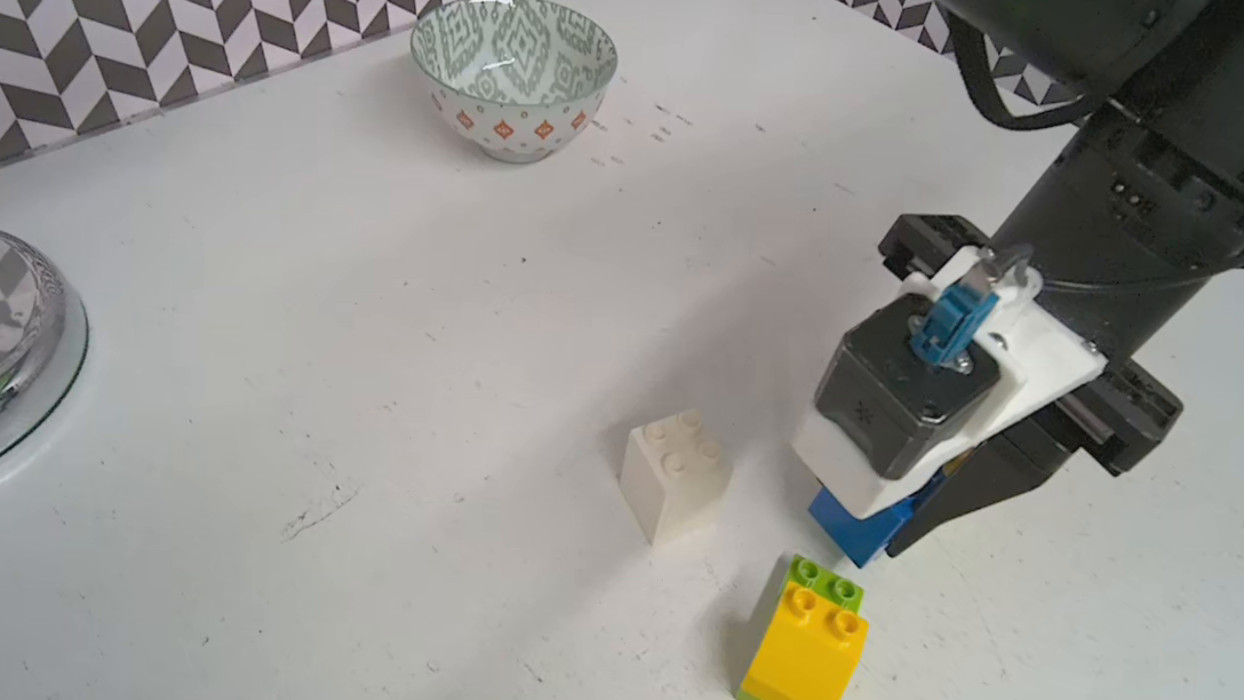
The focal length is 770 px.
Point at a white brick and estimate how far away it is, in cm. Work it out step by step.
Location: (676, 474)
Edges: (648, 423), (700, 528)
Span in pixels = sqrt((700 - 648)^2 + (528 - 423)^2) = 117 px
True span ≈ 4.8 cm
Depth = focal length * true span / span in pixels = 770 * 4.8 / 117 = 31.6 cm
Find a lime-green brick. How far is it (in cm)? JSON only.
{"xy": [827, 581], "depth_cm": 27.9}
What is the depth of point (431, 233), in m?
0.413
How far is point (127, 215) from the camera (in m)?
0.387
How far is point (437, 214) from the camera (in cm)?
42.2
